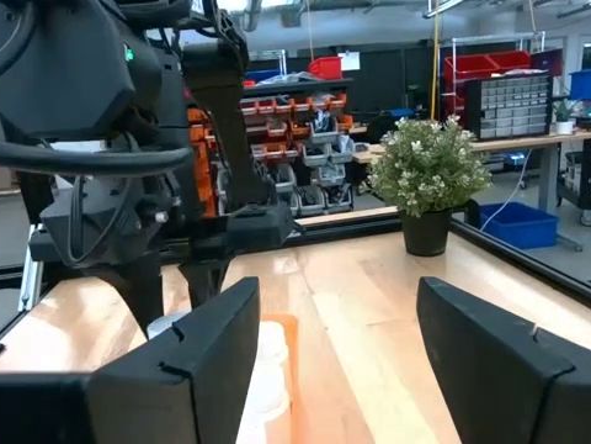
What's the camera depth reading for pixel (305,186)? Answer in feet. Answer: Looks like 7.8 ft.
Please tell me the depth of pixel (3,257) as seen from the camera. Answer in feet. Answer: That's 10.5 ft.
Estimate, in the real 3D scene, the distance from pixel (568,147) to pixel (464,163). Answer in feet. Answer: I'd say 10.7 ft.
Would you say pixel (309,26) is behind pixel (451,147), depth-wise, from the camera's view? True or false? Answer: true
